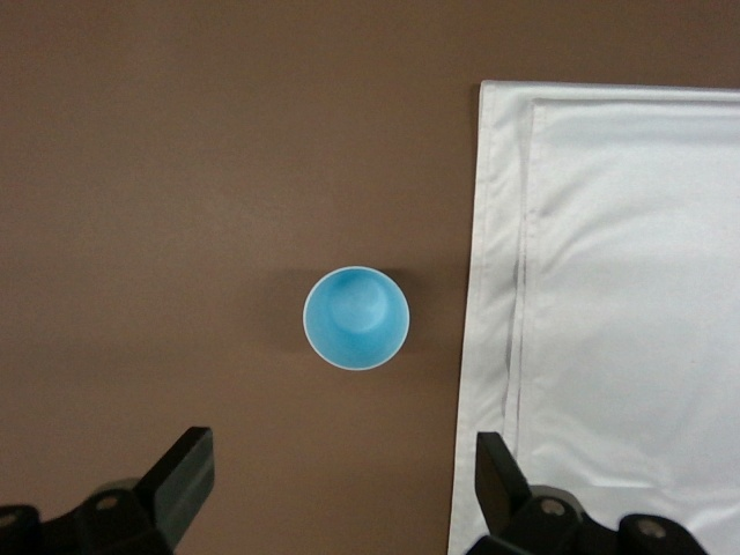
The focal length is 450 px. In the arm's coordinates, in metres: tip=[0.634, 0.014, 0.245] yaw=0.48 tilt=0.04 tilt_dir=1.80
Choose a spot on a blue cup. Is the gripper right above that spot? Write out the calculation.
Blue cup: at (355, 311)
Going straight down, the gripper lands at: (359, 342)
Error right in the picture ≈ -0.003 m
Error up in the picture ≈ 0.024 m
Picture right, in the arm's axes = (cos(yaw), sin(yaw)) = (cos(0.48), sin(0.48)) = (0.887, 0.462)
Picture up, in the arm's axes = (-sin(yaw), cos(yaw)) = (-0.462, 0.887)
Move = error right * picture right + error up * picture up = -0.003 * (0.887, 0.462) + 0.024 * (-0.462, 0.887) = (-0.014, 0.020) m
Goal = tip + move = (0.634, 0.014) + (-0.014, 0.020) = (0.620, 0.034) m
Length of the move = sqrt((-0.014)^2 + 0.020^2) = 0.024 m
Lined up (within 0.02 m)? 0.024 >= 0.02, so no
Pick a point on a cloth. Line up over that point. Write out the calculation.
Cloth: at (613, 179)
Going straight down, the gripper lands at: (359, 342)
Error right in the picture ≈ 0.230 m
Error up in the picture ≈ 0.139 m
Picture right, in the arm's axes = (cos(yaw), sin(yaw)) = (cos(0.48), sin(0.48)) = (0.887, 0.462)
Picture up, in the arm's axes = (-sin(yaw), cos(yaw)) = (-0.462, 0.887)
Move = error right * picture right + error up * picture up = 0.230 * (0.887, 0.462) + 0.139 * (-0.462, 0.887) = (0.140, 0.230) m
Goal = tip + move = (0.634, 0.014) + (0.140, 0.230) = (0.774, 0.244) m
Length of the move = sqrt(0.140^2 + 0.230^2) = 0.269 m
Already lined up (within 0.02 m)? 0.269 >= 0.02, so no
